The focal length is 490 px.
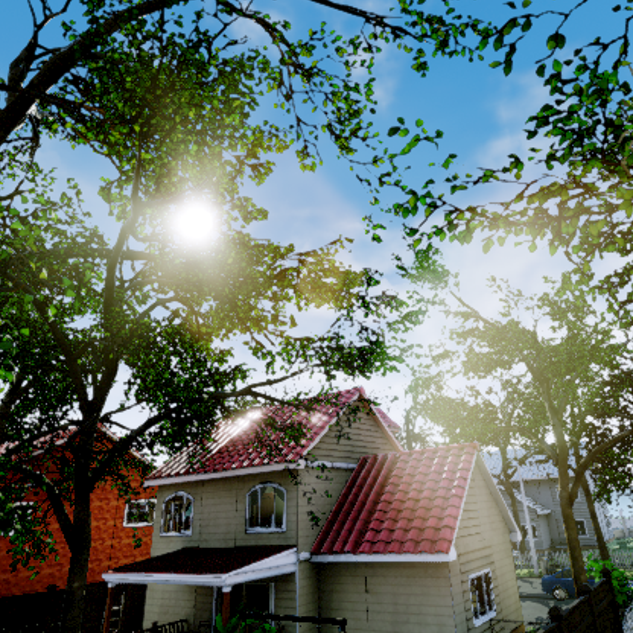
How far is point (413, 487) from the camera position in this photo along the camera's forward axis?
57.4 ft

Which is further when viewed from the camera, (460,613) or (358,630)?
(358,630)

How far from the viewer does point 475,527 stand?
16.9 meters

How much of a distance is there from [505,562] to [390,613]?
556cm

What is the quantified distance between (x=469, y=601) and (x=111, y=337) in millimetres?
13113

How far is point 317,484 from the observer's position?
1856cm

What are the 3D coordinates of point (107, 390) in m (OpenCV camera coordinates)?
(-5.31, 1.88, 13.37)

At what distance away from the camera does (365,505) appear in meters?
17.9

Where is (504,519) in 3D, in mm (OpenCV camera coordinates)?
(7616, 8114, 19152)

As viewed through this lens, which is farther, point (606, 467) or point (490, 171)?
point (606, 467)

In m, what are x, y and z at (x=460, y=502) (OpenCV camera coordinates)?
(4.79, 6.08, 15.78)

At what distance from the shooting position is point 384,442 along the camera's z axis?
22889 mm

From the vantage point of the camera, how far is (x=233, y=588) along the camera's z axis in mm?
24257

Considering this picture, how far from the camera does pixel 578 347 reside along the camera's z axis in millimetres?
16085

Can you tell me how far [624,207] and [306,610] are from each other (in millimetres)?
16921

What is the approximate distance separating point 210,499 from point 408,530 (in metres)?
8.39

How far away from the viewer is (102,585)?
75.3ft

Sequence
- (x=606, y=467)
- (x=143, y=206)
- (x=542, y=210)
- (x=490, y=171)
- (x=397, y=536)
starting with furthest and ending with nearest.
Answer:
(x=606, y=467) > (x=397, y=536) > (x=143, y=206) > (x=542, y=210) > (x=490, y=171)

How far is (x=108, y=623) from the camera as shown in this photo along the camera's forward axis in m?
17.6

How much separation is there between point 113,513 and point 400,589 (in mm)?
19694

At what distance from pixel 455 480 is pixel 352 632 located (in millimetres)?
5823

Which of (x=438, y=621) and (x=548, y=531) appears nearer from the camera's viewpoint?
(x=438, y=621)

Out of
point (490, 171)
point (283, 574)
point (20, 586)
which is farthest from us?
point (20, 586)
